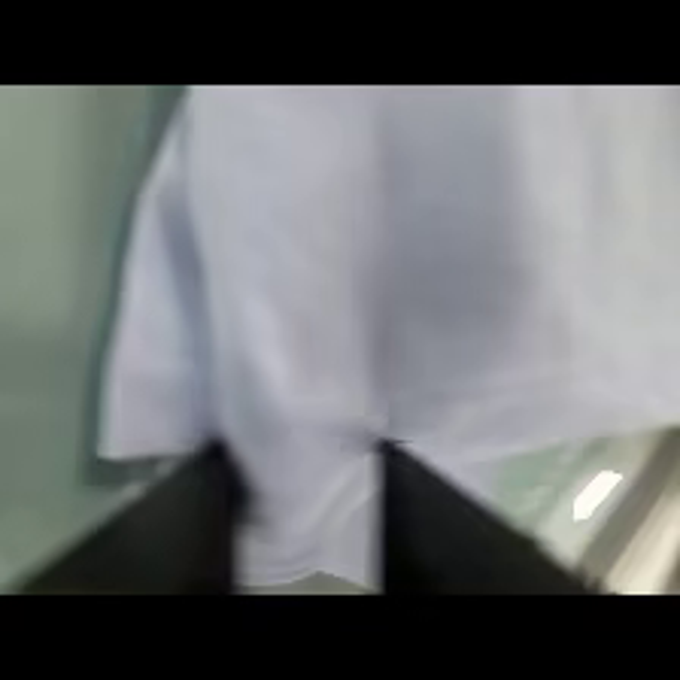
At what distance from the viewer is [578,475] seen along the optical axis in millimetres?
330

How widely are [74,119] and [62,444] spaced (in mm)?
63

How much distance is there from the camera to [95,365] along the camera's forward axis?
0.146m

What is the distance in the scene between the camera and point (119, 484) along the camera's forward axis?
15.8 cm

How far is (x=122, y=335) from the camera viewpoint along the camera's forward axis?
0.146 meters

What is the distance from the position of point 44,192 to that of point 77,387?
3.9 centimetres

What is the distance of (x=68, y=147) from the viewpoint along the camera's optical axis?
0.127 m

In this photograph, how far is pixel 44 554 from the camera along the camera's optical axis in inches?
5.86

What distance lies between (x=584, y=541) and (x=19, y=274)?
0.310 m

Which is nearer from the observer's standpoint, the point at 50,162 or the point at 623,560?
the point at 50,162

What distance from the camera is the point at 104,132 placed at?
0.435ft

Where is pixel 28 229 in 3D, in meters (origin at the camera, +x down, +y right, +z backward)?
(-0.021, -0.050, -0.125)

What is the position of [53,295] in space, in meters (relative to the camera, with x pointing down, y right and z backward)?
(-0.010, -0.048, -0.133)

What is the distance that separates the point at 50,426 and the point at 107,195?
4.6 centimetres

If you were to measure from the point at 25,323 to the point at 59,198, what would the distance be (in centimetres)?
2.3

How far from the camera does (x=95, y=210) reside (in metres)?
0.134

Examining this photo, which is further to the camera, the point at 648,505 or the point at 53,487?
the point at 648,505

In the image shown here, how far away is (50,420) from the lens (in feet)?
0.469

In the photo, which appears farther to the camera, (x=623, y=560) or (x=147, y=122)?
(x=623, y=560)

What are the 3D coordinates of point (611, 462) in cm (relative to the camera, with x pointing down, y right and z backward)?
(5.4, 14.3, -35.5)

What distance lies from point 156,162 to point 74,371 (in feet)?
0.145
